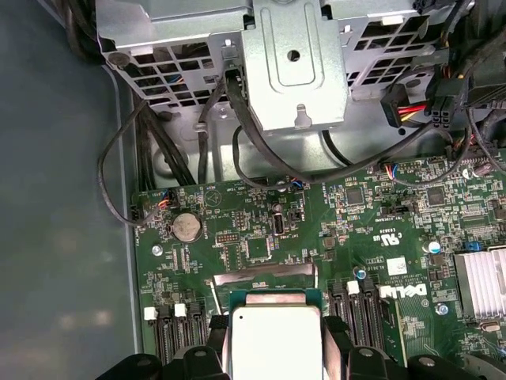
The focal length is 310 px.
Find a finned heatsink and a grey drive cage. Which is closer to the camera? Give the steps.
Finned heatsink: pixel (481, 282), depth ≈ 20.7 cm
Grey drive cage: pixel (292, 71), depth ≈ 15.2 cm
Comparison: 15.2 < 20.7
Closer: grey drive cage
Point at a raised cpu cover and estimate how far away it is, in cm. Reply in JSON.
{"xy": [289, 271], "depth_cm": 17.7}
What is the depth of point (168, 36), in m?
0.16
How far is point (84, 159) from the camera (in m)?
0.18
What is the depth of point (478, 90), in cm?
16.1
